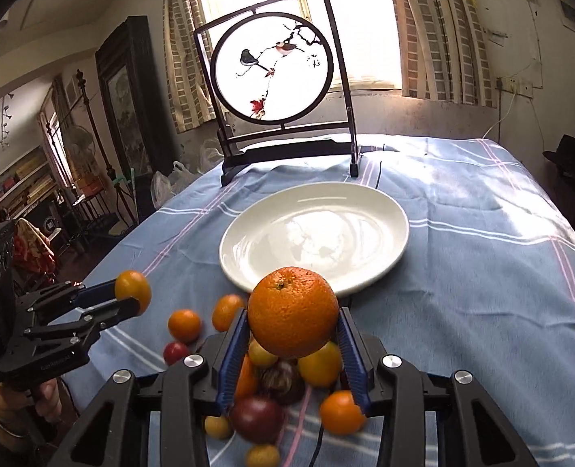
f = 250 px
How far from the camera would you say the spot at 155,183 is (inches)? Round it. It's 52 inches away.
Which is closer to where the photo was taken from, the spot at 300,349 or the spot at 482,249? The spot at 300,349, I think.
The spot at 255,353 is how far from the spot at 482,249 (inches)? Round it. I get 12 inches.
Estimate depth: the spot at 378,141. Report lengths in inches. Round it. Around 26 inches.
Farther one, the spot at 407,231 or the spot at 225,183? The more distant is the spot at 225,183.
